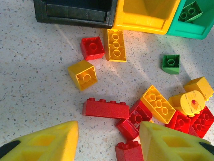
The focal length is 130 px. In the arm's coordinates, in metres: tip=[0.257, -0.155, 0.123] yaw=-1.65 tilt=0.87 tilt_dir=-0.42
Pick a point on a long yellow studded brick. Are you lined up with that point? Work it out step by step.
Long yellow studded brick: pixel (116, 44)
Where the gripper would land if it went straight down: (81, 126)
Offset right in the image: about 0.048 m
Offset up in the image: about 0.138 m
Image right, in the arm's axes = (cos(yaw), sin(yaw)) = (cos(-1.65), sin(-1.65)) = (-0.079, -0.997)
Image up, in the arm's axes = (-sin(yaw), cos(yaw)) = (0.997, -0.079)
Move = offset right * image right + offset up * image up = 0.048 * (-0.079, -0.997) + 0.138 * (0.997, -0.079) = (0.134, -0.059) m
New position = tip + move = (0.257, -0.155) + (0.134, -0.059) = (0.391, -0.214) m
Distance to move = sqrt(0.134^2 + (-0.059)^2) = 0.146 m
Lined up (within 0.02 m)? 0.146 >= 0.02, so no
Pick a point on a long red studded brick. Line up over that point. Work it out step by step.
Long red studded brick: pixel (105, 108)
Where the gripper would land if it went straight down: (81, 126)
Offset right in the image: about 0.026 m
Offset up in the image: about 0.024 m
Image right, in the arm's axes = (cos(yaw), sin(yaw)) = (cos(-1.65), sin(-1.65)) = (-0.079, -0.997)
Image up, in the arm's axes = (-sin(yaw), cos(yaw)) = (0.997, -0.079)
Move = offset right * image right + offset up * image up = 0.026 * (-0.079, -0.997) + 0.024 * (0.997, -0.079) = (0.022, -0.028) m
New position = tip + move = (0.257, -0.155) + (0.022, -0.028) = (0.279, -0.183) m
Distance to move = sqrt(0.022^2 + (-0.028)^2) = 0.036 m
Already lined up (within 0.02 m)? 0.036 >= 0.02, so no
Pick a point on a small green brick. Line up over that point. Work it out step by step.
Small green brick: pixel (171, 64)
Where the gripper would land if it went straight down: (81, 126)
Offset right in the image: about 0.174 m
Offset up in the image: about 0.123 m
Image right, in the arm's axes = (cos(yaw), sin(yaw)) = (cos(-1.65), sin(-1.65)) = (-0.079, -0.997)
Image up, in the arm's axes = (-sin(yaw), cos(yaw)) = (0.997, -0.079)
Move = offset right * image right + offset up * image up = 0.174 * (-0.079, -0.997) + 0.123 * (0.997, -0.079) = (0.109, -0.183) m
New position = tip + move = (0.257, -0.155) + (0.109, -0.183) = (0.366, -0.338) m
Distance to move = sqrt(0.109^2 + (-0.183)^2) = 0.213 m
Already lined up (within 0.02 m)? 0.213 >= 0.02, so no
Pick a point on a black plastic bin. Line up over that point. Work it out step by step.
Black plastic bin: pixel (76, 13)
Where the gripper would land if it went straight down: (81, 126)
Offset right in the image: about -0.026 m
Offset up in the image: about 0.164 m
Image right, in the arm's axes = (cos(yaw), sin(yaw)) = (cos(-1.65), sin(-1.65)) = (-0.079, -0.997)
Image up, in the arm's axes = (-sin(yaw), cos(yaw)) = (0.997, -0.079)
Move = offset right * image right + offset up * image up = -0.026 * (-0.079, -0.997) + 0.164 * (0.997, -0.079) = (0.166, 0.013) m
New position = tip + move = (0.257, -0.155) + (0.166, 0.013) = (0.423, -0.142) m
Distance to move = sqrt(0.166^2 + 0.013^2) = 0.167 m
Already lined up (within 0.02 m)? 0.167 >= 0.02, so no
